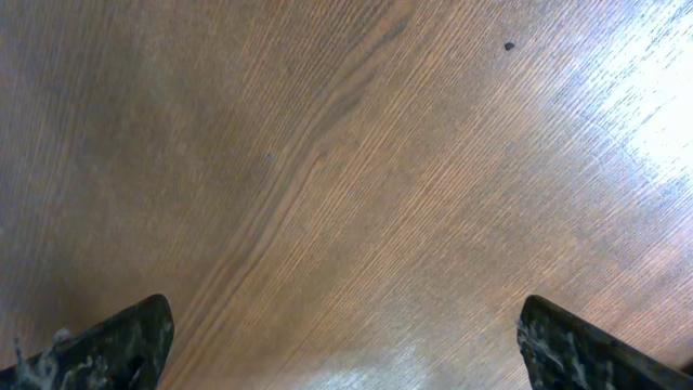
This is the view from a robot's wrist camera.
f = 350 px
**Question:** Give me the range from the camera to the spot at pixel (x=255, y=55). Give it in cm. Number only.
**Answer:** 22.9

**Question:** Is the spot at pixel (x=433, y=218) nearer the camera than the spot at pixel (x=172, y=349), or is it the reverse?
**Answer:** spot at pixel (x=433, y=218)

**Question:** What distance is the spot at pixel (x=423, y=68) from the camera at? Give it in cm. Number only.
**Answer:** 21.5

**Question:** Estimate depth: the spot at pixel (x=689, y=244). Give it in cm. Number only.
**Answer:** 22.9

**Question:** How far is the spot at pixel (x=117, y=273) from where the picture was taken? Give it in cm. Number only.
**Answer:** 32.0

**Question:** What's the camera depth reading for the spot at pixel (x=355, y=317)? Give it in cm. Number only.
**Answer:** 29.3

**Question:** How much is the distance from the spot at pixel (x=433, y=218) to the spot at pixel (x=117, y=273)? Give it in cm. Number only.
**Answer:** 28.6

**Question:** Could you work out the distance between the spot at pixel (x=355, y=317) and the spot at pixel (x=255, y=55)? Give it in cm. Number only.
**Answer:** 21.5

